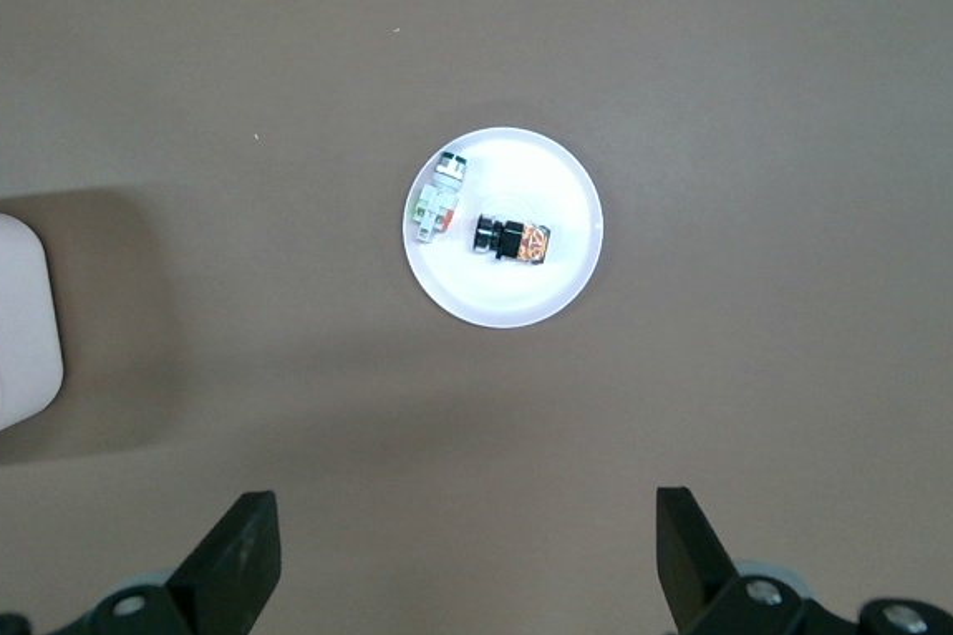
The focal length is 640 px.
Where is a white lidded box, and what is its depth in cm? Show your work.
Location: (9, 315)
Endpoints: (19, 221), (19, 421)
Apparent size = 421 - 221 = 200 px
True size ≈ 18.3 cm
Distance = focal length · true size / apparent size = 640 · 18.3 / 200 = 58.6 cm
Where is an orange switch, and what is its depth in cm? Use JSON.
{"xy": [514, 241], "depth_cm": 58.6}
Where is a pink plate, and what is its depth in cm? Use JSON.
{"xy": [554, 166], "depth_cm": 60.5}
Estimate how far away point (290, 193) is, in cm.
61.3
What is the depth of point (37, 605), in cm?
63.6
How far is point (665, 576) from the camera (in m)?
0.140
